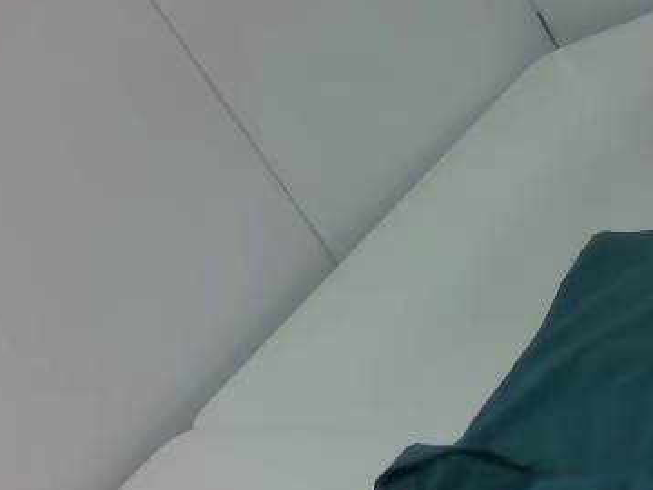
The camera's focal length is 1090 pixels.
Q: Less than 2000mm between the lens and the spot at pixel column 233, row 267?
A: Yes
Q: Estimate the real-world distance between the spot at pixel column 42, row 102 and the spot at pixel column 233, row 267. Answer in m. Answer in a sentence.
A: As the crow flies, the spot at pixel column 42, row 102 to the spot at pixel column 233, row 267 is 0.21m.
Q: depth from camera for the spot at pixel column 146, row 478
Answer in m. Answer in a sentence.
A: The spot at pixel column 146, row 478 lies at roughly 0.86m from the camera.
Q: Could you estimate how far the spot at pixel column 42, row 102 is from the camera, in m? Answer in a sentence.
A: Along the camera's viewing axis, the spot at pixel column 42, row 102 is 0.89m out.
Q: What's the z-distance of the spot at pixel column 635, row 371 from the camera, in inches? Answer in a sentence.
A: Looking through the camera, the spot at pixel column 635, row 371 is about 22in away.
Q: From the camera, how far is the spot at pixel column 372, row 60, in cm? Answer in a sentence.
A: The distance between the lens and the spot at pixel column 372, row 60 is 108cm.
